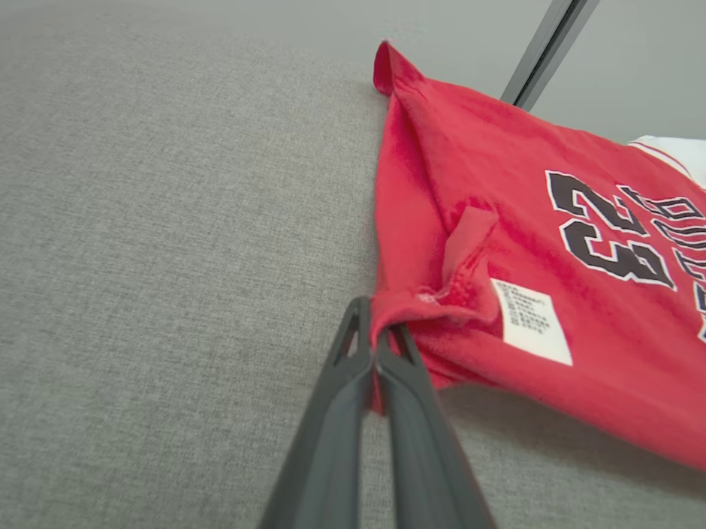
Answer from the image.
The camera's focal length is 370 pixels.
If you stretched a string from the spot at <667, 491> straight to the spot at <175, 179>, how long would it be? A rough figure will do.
about 29 cm
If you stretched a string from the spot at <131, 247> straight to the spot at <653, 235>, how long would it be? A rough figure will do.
about 33 cm
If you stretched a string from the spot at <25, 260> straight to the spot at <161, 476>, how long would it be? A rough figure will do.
about 11 cm
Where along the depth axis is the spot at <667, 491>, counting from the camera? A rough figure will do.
about 15 cm
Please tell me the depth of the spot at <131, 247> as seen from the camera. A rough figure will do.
about 17 cm
